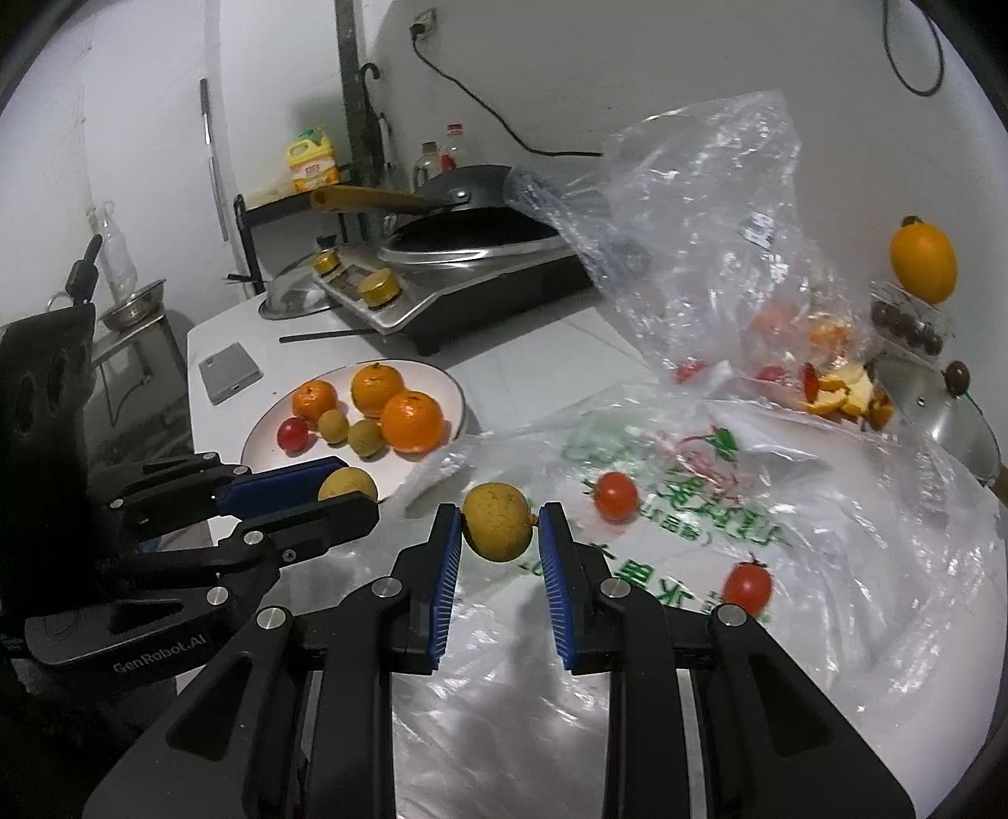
How broad is the loose red cherry tomato? No need to be exact. Tell me briefly.
=> Just about 3cm.
Let me know the depth of the loose red cherry tomato. No need to be exact. Tell me briefly.
=> Depth: 21cm.
I want to know how far the printed plastic bag is from the camera. No need to be exact. Tell me briefly.
=> 19cm or so.
